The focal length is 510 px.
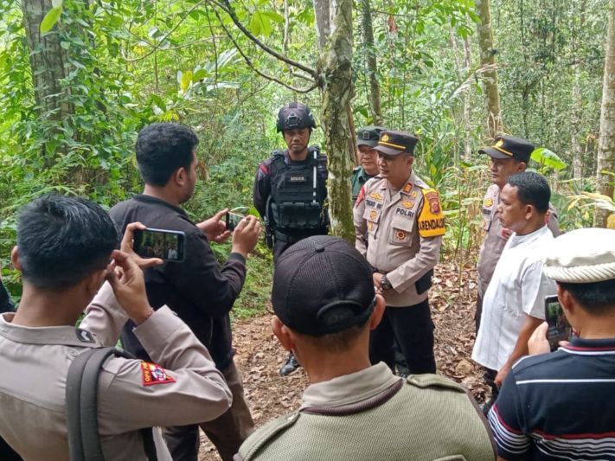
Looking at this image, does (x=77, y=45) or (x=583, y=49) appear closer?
(x=77, y=45)

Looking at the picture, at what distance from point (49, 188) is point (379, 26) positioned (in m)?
7.46

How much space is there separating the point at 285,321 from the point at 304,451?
0.33m

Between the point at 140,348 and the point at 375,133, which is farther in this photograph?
the point at 375,133

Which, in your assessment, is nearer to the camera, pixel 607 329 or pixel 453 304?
pixel 607 329

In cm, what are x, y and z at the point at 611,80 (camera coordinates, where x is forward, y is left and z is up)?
(603, -359, 177)

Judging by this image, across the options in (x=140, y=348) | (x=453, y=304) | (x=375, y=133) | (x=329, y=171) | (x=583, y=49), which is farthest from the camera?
(x=583, y=49)

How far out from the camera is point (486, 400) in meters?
4.00

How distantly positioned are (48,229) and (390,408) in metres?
1.08

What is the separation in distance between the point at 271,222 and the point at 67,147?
2490mm

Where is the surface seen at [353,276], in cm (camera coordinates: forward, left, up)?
(129, -12, -12)

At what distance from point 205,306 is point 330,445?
4.81ft

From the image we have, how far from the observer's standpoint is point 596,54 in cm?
1121

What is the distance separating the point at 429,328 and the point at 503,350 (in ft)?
2.81

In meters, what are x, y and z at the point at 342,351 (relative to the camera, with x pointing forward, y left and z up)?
(1.27, -0.09, -0.30)

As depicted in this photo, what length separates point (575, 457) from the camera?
1543mm

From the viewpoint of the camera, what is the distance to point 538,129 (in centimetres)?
1155

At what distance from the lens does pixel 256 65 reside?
853cm

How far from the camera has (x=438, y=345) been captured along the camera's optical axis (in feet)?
16.2

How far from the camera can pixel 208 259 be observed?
7.90 ft

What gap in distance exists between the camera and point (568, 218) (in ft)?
22.3

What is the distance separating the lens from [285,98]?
1223 centimetres

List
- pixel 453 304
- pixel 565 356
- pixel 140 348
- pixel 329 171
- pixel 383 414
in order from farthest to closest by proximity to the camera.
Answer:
1. pixel 453 304
2. pixel 329 171
3. pixel 140 348
4. pixel 565 356
5. pixel 383 414
